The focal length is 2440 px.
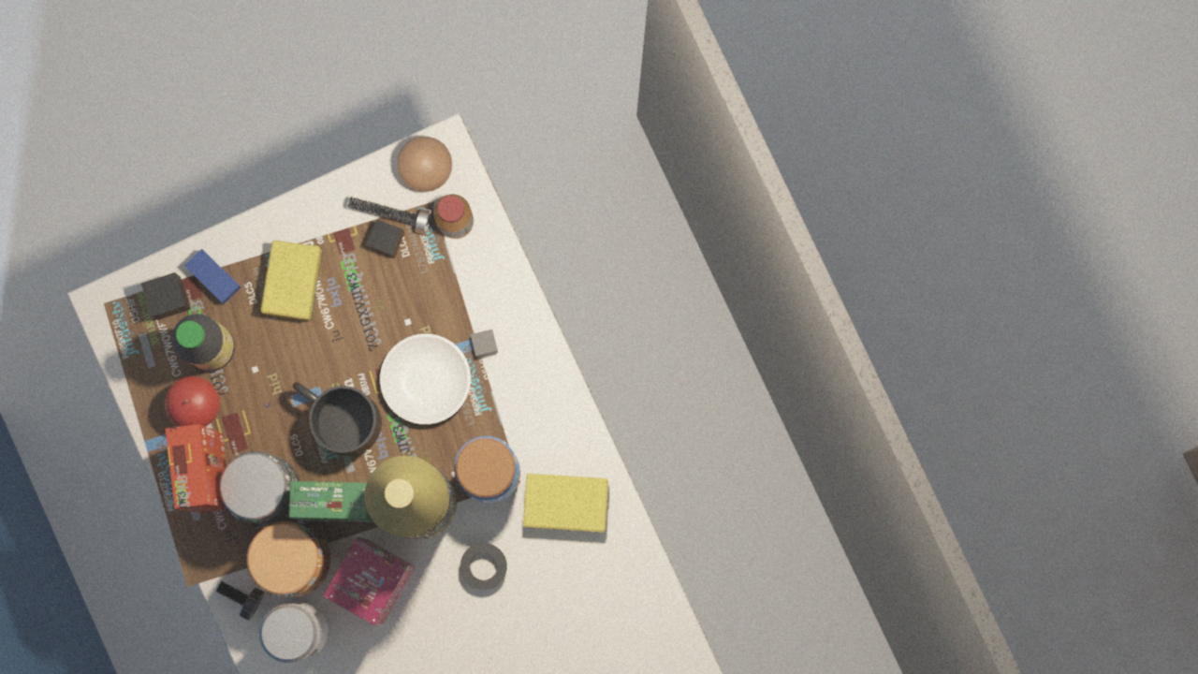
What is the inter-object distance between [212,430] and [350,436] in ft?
0.553

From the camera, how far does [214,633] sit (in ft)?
11.513

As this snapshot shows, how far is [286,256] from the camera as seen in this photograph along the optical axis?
9.486ft

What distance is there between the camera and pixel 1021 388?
3548 millimetres

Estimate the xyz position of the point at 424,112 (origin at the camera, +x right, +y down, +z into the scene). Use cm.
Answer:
(-25.6, -32.9, 358.5)

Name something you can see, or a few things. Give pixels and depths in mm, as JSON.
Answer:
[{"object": "box", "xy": [196, 467], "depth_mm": 2721}, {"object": "block", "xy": [166, 296], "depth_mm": 2878}]

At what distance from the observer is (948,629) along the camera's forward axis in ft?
9.201

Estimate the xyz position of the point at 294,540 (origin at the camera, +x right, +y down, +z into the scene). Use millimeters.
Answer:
(-346, 231, 2774)

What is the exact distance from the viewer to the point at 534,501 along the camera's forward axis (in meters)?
2.864

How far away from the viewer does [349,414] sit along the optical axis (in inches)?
114.30

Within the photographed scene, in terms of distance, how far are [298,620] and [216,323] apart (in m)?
0.354

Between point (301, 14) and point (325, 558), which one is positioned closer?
point (325, 558)

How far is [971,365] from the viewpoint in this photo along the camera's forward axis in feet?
11.649

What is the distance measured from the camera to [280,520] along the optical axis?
2.867 m

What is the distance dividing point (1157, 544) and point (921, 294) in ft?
1.622

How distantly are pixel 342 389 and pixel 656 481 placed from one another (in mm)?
790

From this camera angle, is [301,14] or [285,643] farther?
[301,14]
